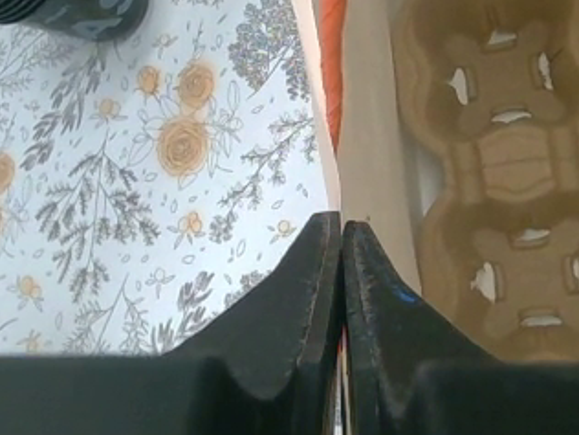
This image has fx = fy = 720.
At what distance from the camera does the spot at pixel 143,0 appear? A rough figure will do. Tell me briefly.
The camera is 19 inches from the spot at pixel 143,0.
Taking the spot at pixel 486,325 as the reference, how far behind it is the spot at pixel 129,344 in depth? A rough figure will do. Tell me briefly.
Around 6 inches, I think.
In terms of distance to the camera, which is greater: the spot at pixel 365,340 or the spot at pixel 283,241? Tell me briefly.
the spot at pixel 283,241
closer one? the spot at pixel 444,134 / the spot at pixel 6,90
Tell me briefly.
The spot at pixel 444,134 is closer to the camera.
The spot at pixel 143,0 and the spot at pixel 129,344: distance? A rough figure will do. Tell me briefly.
I'd say 9 inches.
